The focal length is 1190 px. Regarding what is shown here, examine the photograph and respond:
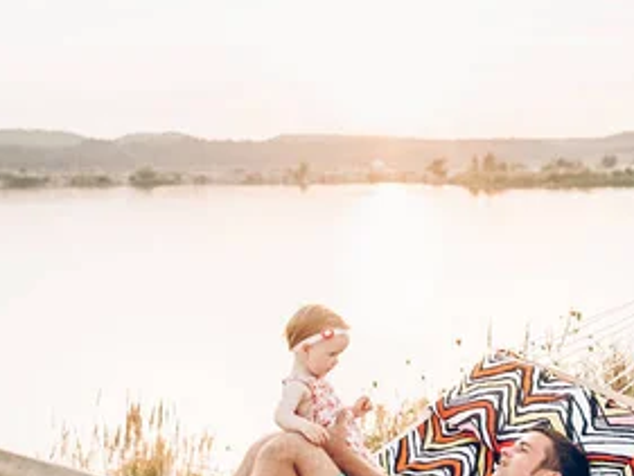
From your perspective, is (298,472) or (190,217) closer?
(298,472)

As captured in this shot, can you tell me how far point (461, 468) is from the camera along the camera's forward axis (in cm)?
303

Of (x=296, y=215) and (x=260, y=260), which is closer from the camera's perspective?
(x=260, y=260)

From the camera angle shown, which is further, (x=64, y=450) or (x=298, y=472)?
(x=64, y=450)

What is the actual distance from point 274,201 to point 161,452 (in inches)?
963

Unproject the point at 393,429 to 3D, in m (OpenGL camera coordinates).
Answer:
(0.29, -0.72, -4.59)

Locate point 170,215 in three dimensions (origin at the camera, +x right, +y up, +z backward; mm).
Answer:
(-2953, 451, -23785)

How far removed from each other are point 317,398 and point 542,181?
22262 mm

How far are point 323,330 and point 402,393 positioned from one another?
249 centimetres

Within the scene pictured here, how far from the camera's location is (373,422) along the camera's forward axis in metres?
4.69

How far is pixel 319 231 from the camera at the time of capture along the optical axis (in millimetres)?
19424

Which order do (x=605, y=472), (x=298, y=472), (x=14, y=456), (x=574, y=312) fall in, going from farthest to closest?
(x=574, y=312), (x=605, y=472), (x=298, y=472), (x=14, y=456)

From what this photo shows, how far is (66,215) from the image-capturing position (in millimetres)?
23423

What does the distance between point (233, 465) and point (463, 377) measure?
1.42 meters

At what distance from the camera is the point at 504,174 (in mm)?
23277

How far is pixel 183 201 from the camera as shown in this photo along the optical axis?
94.0 feet

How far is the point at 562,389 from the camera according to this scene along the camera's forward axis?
10.3 feet

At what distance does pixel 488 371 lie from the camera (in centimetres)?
324

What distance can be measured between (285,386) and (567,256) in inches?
490

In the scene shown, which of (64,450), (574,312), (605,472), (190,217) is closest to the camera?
(605,472)

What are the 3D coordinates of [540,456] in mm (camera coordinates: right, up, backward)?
(479, -471, -2649)

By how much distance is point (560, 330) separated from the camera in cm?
513

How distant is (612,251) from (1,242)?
8810mm
